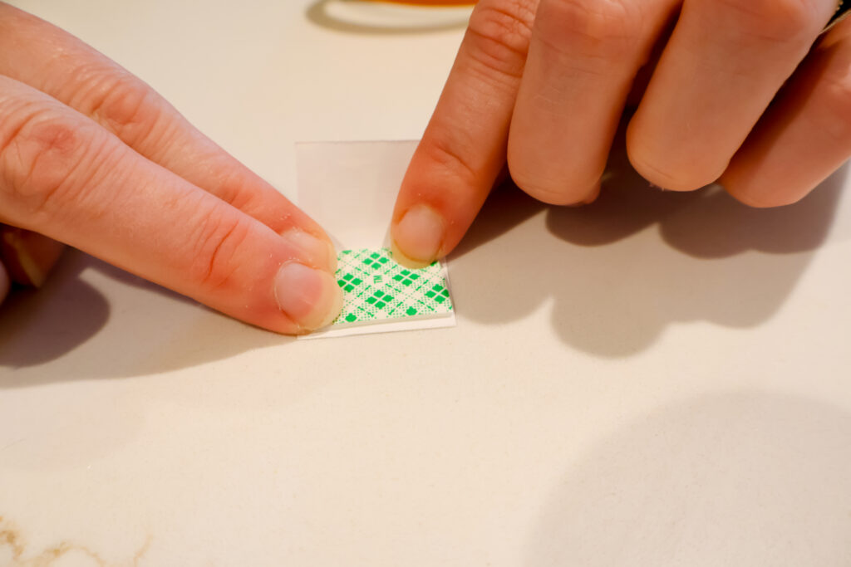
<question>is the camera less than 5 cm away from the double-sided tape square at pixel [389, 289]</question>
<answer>nope</answer>
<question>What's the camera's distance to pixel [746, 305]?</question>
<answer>~11.2 cm</answer>
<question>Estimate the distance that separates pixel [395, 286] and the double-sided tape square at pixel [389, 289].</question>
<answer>~0.1 cm</answer>
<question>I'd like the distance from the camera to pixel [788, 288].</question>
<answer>~11.5 cm</answer>
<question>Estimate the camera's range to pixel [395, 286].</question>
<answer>~11.5 cm</answer>
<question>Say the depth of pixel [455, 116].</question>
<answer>~11.3 cm</answer>
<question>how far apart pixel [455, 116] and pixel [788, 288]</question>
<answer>~6.5 cm</answer>
